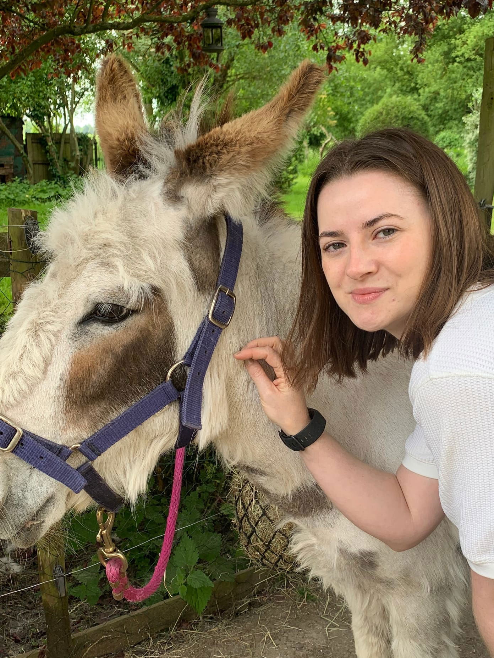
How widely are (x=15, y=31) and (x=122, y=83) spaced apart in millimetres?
4224

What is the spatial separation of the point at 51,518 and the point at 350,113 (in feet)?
94.7

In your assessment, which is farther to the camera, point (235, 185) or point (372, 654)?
point (372, 654)

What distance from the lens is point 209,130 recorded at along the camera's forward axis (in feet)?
6.07

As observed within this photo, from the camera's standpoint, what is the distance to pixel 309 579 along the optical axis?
2311 mm

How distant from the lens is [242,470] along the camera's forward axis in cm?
190

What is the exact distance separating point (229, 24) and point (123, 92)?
3552 mm

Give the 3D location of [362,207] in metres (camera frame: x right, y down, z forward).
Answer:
(0.26, -0.27, 1.34)

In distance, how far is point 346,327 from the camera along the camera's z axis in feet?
5.46

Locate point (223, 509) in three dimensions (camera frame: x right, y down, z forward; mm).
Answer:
(-136, 1041, 3441)

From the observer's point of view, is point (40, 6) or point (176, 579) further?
point (40, 6)

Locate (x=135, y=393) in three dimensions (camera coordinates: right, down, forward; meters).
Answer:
(-0.29, 0.17, 1.58)

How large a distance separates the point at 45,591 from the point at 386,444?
5.61ft

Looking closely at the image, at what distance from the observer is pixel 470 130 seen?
66.0 feet

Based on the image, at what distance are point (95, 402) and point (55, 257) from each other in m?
0.40

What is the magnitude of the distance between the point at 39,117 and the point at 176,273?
59.8 ft

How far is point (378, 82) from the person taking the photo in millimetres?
29674

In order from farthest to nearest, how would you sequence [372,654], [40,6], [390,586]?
[40,6] → [372,654] → [390,586]

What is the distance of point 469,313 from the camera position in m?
1.22

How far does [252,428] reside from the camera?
5.87ft

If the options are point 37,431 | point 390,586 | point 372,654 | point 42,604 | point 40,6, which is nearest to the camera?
point 37,431

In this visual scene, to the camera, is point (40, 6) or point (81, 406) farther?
point (40, 6)

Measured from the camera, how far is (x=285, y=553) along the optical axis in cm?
317
